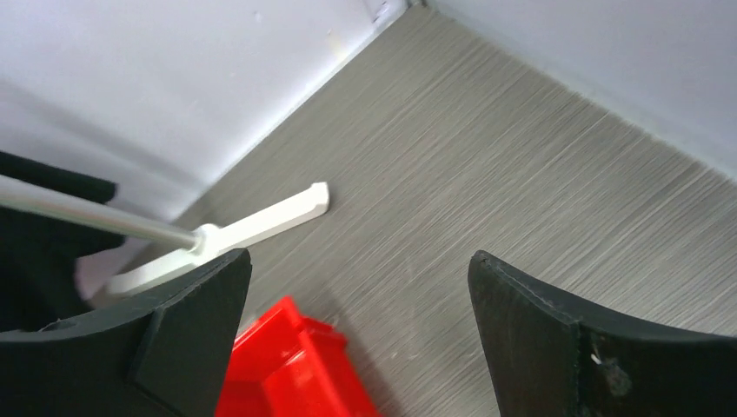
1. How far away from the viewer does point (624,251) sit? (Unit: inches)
~11.6 inches.
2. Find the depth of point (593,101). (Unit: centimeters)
~35.6 centimeters.
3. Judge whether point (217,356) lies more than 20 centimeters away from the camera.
Nope.
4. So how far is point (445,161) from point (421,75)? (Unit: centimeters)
~13.7 centimeters.
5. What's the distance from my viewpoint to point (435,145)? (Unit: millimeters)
~416 millimeters.
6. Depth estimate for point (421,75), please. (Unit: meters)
~0.471 meters.
